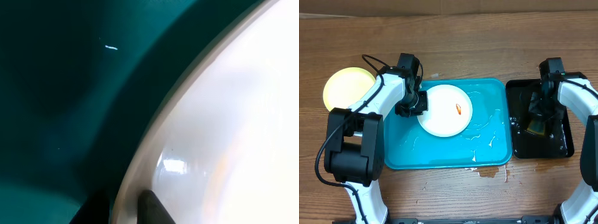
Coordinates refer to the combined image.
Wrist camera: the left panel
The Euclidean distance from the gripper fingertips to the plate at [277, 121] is 2.3 in.
